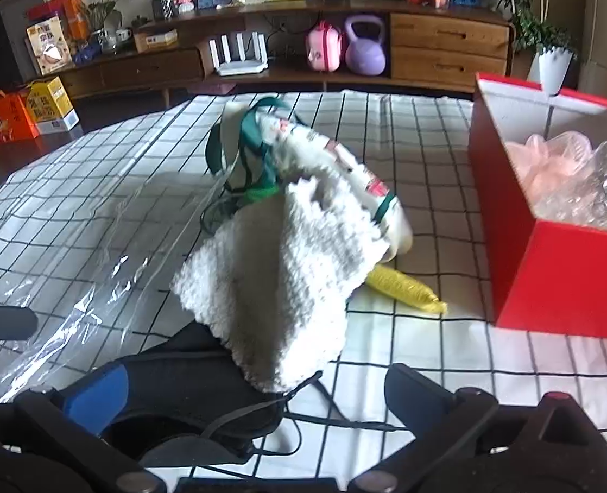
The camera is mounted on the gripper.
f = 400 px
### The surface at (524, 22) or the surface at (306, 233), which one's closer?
The surface at (306, 233) is in front.

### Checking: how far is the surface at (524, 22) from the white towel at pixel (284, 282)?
Roughly 1632 mm in a straight line.

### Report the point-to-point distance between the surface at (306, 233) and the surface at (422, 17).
Estimated: 1502 mm.

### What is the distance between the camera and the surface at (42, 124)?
Somewhere near 1851 mm.

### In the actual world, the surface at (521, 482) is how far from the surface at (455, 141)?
It's about 506 mm.

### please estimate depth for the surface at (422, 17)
1340 mm from the camera.

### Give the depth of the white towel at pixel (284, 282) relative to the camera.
Its depth is about 227 mm.

